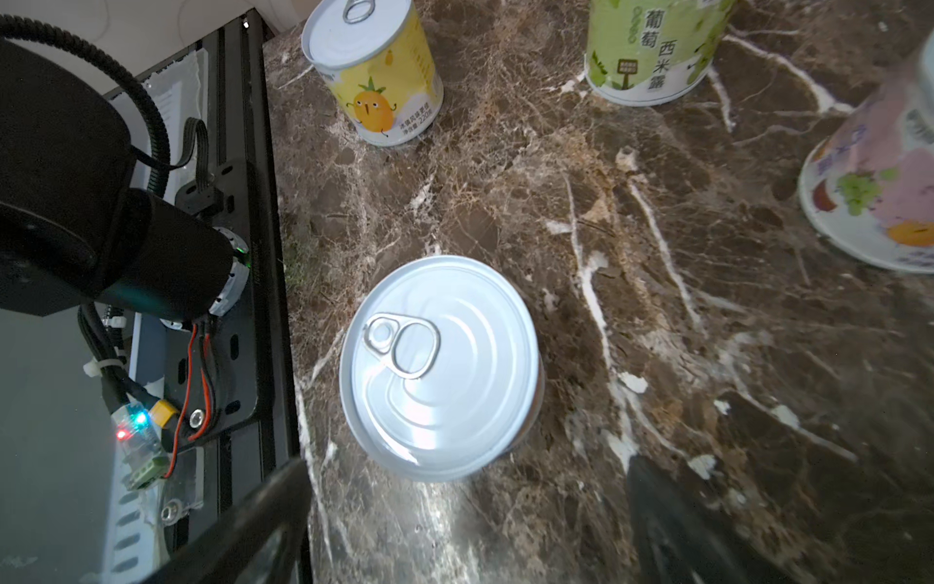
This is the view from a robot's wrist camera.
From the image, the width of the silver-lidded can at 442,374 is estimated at 7 cm.
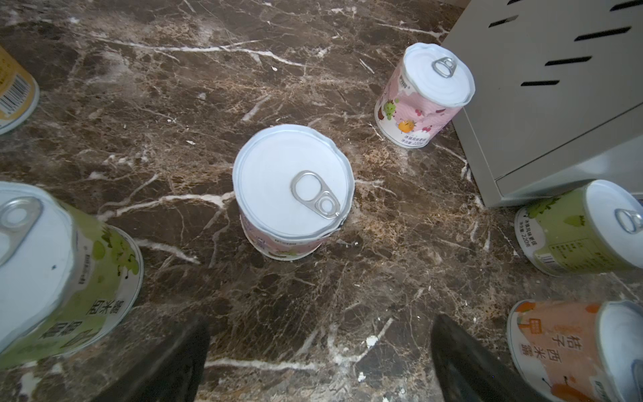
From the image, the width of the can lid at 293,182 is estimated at 7 cm.
